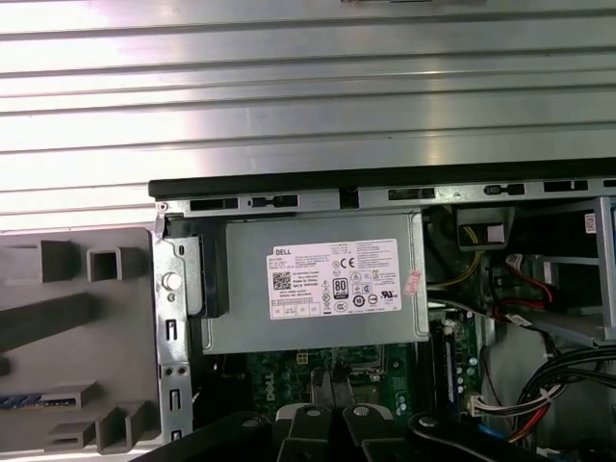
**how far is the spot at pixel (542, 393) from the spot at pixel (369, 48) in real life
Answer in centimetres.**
35.9

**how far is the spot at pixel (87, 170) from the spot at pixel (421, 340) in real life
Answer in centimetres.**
35.4

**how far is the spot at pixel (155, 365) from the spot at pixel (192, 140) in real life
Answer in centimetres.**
22.7

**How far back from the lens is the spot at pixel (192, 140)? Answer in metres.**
0.385

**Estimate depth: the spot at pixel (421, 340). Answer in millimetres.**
225

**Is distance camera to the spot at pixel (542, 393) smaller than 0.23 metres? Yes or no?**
No.

